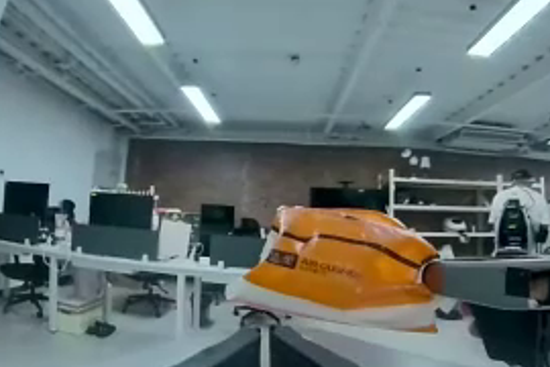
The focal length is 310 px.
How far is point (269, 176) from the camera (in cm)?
489.5
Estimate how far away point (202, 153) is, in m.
4.994
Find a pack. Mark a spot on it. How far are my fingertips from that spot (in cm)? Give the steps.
Where the fingertips would meet: pixel (287, 313), depth: about 11.0 cm
Pack: pixel (339, 268), depth: about 19.5 cm
Ahead = object depth - fingertip depth = 19.5 - 11.0 = 8.5 cm
Right of the fingertips: about 4.0 cm
Down from the fingertips: about 1.0 cm
Straight-line distance = sqrt(ahead^2 + right^2 + down^2) = sqrt(8.5^2 + 4.0^2 + 1.0^2) = 9.4 cm
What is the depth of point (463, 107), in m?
4.255
